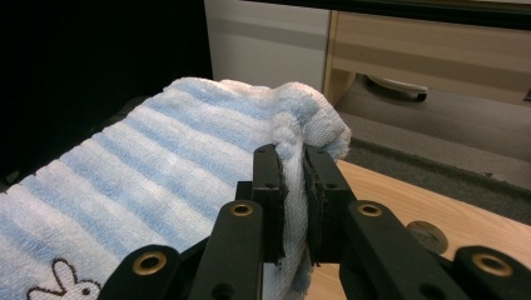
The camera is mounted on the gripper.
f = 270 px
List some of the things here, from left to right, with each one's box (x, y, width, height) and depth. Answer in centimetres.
1. white cabinet: [205, 0, 124, 91], 141.4 cm
2. wooden desk: [307, 161, 224, 139], 35.4 cm

